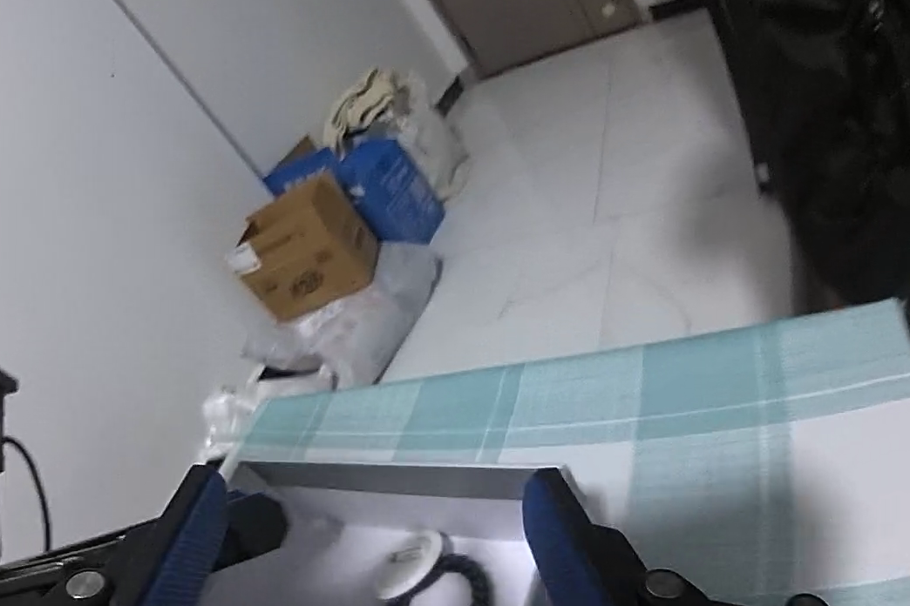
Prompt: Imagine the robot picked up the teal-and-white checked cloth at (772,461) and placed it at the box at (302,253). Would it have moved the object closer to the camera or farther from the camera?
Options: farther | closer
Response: farther

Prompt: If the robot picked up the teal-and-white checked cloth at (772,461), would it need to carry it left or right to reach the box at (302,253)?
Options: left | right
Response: left

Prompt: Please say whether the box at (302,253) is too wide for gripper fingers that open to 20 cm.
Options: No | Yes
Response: Yes

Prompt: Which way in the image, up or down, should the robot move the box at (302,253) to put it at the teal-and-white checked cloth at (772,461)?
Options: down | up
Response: down

